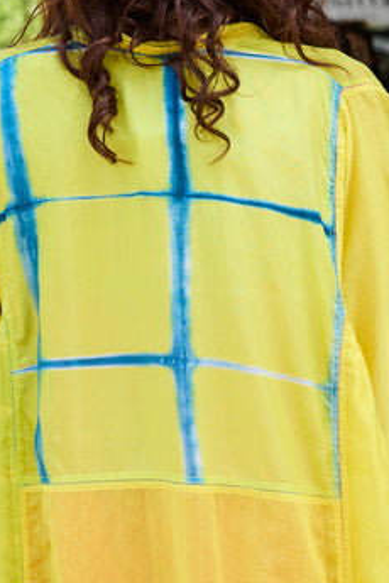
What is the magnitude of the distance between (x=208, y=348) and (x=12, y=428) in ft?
0.87

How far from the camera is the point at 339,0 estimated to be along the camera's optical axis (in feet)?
34.9

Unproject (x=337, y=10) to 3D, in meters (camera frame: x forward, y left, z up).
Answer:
(10.74, -1.08, 2.13)

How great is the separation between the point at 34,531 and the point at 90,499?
84 millimetres

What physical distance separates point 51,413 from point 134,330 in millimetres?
144

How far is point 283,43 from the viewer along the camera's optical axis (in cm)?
171

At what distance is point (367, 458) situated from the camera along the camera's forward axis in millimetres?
1674

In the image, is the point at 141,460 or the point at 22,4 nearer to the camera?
the point at 141,460

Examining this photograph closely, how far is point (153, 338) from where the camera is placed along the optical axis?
1.66 metres

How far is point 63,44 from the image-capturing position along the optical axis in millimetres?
1672

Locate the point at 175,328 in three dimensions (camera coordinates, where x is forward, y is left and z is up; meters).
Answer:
(1.66, 0.02, -0.04)

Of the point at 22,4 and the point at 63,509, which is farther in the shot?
the point at 22,4

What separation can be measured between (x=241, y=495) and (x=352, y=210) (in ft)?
1.23

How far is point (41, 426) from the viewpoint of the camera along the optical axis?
1693 millimetres

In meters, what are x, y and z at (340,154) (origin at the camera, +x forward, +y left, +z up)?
(1.70, -0.18, 0.16)

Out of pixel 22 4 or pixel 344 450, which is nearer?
pixel 344 450

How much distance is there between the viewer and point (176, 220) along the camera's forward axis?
1643 millimetres

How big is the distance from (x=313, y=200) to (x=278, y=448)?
0.30 metres

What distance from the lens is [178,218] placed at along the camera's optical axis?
5.39ft

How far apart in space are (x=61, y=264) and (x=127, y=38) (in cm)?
28

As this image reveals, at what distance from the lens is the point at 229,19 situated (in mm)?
1664
